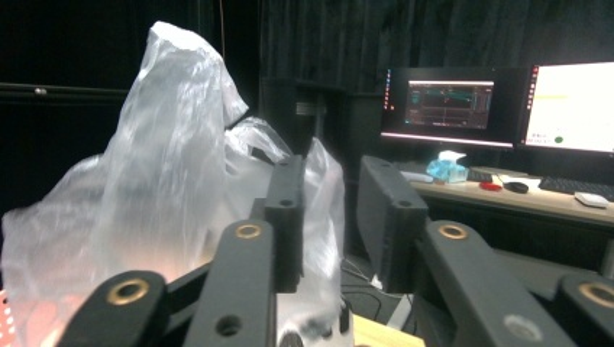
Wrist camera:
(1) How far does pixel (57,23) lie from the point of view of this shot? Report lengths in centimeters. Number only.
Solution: 100.4
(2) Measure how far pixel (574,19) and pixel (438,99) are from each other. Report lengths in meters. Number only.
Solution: 0.750
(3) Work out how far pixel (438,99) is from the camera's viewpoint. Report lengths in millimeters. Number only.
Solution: 1468
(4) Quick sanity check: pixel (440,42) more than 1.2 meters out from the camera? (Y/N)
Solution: Y
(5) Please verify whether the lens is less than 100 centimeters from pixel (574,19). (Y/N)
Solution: N
